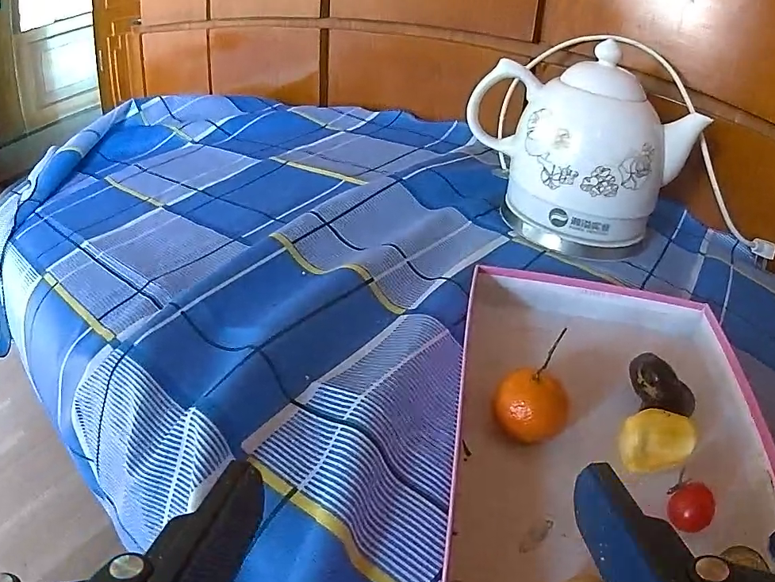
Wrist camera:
To centre the dark fruit at <652, 377>, which direction would be counterproductive to pan, right or left?
left
Suppose a lens blur is added that grows stronger with distance from the camera. Which of the orange fruit at <529, 402> or the white electric kettle would be more blurred?
the white electric kettle
If the dark fruit at <652, 377> started tipping sideways toward the orange fruit at <529, 402>, which side of the dark fruit at <652, 377>, left or right as the camera sees it, would need a brace?
left
Compared with the dark fruit at <652, 377>, does the white electric kettle need the focus ring turned more toward infinity?
yes
What sign is the white electric kettle's horizontal offset from centre if rightward counts as positive, negative or positive?
positive
